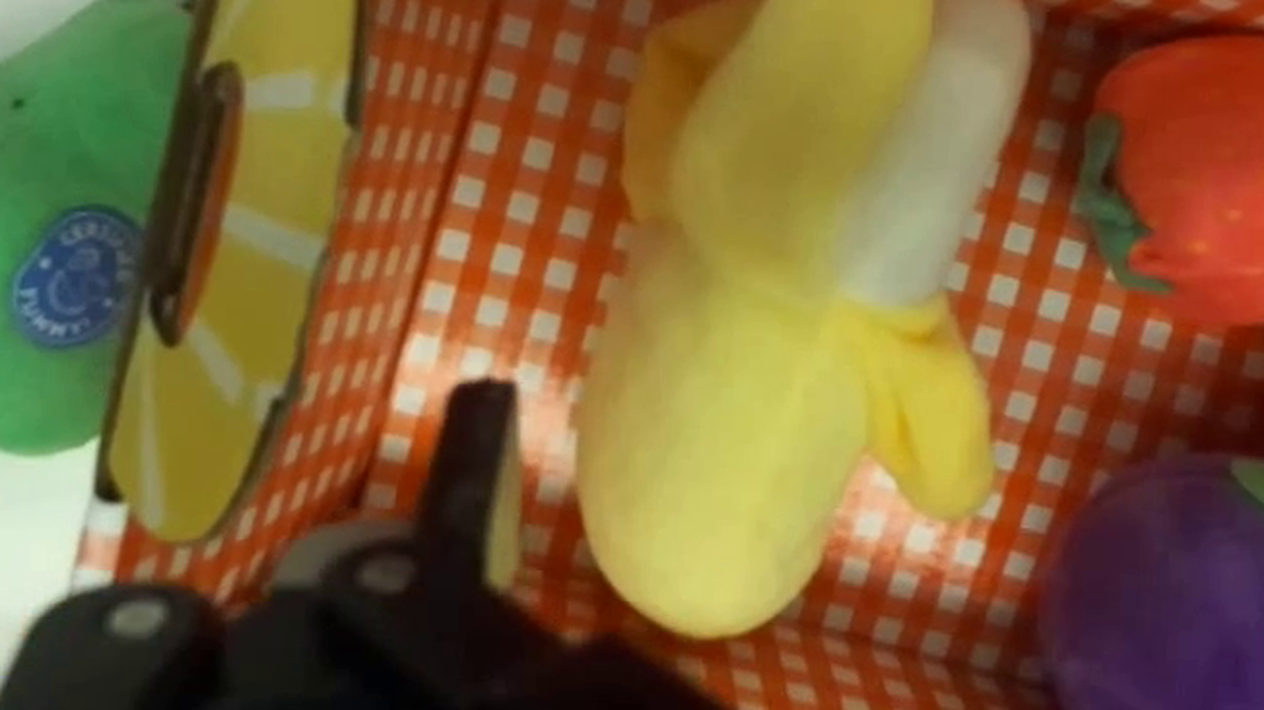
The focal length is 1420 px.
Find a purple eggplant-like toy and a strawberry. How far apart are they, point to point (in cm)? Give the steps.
Purple eggplant-like toy: at (1198, 635), depth: about 23.4 cm
Strawberry: at (1255, 179), depth: about 23.1 cm
Gap across the image: about 7.5 cm
Depth gap = 23.4 - 23.1 = 0.3 cm
Total distance = sqrt(gap across the image^2 + depth gap^2) = sqrt(7.5^2 + 0.3^2) = 7.5 cm
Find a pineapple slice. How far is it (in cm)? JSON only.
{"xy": [253, 208], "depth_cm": 16.2}
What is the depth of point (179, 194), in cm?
17.7
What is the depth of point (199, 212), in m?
0.172
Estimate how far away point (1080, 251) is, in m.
0.279
